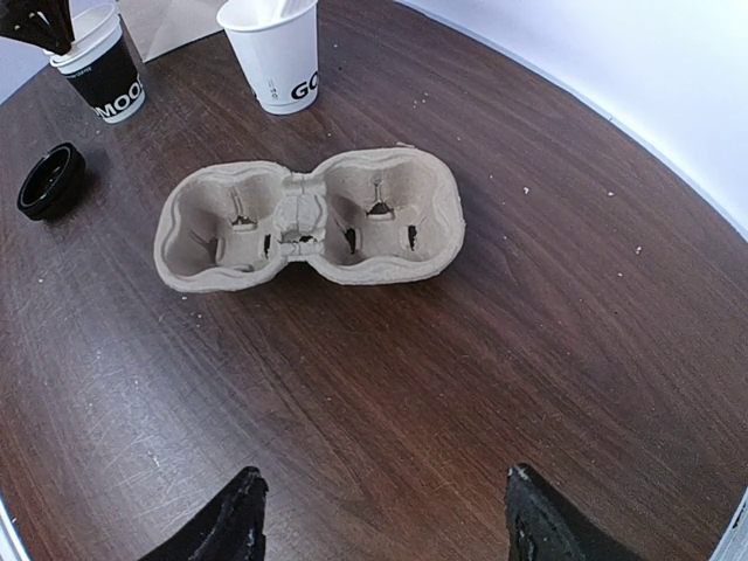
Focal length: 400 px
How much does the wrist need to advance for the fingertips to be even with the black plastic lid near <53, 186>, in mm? approximately 235 millimeters
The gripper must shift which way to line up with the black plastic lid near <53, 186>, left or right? left
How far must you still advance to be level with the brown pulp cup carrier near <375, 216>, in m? approximately 0.232 meters
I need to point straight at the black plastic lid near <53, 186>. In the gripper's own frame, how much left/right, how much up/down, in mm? 319 millimeters to the left and 53 millimeters up
